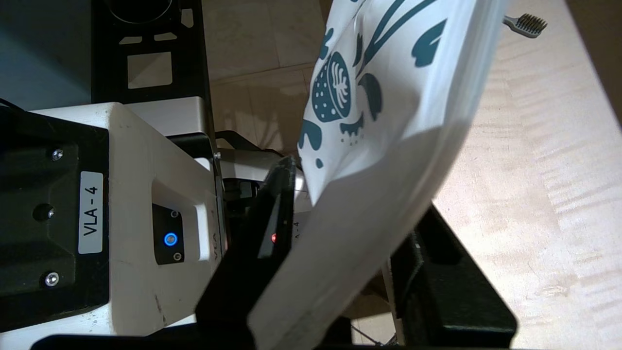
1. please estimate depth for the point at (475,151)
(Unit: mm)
261
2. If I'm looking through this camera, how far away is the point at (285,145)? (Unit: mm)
1087
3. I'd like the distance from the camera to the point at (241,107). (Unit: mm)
1118
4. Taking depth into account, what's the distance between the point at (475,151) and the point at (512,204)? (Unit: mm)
52
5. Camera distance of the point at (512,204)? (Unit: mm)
250
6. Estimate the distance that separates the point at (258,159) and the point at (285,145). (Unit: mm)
295
